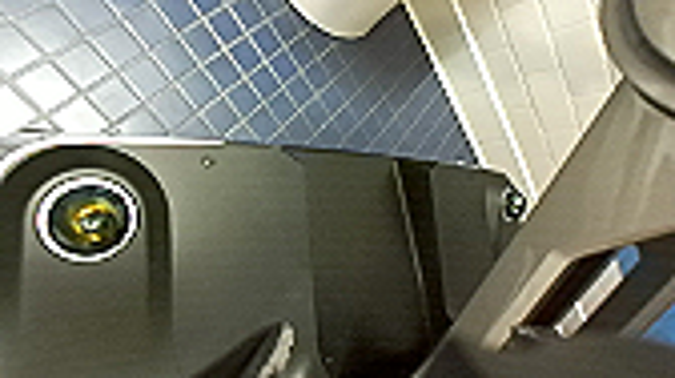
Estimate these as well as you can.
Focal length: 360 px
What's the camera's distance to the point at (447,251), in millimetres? About 460 mm.
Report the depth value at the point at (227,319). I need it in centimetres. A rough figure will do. About 28 cm.
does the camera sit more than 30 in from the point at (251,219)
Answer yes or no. No.
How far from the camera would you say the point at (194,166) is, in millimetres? About 283 mm.
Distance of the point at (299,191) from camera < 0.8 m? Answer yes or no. Yes.
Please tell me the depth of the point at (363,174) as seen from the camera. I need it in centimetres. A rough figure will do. About 46 cm.
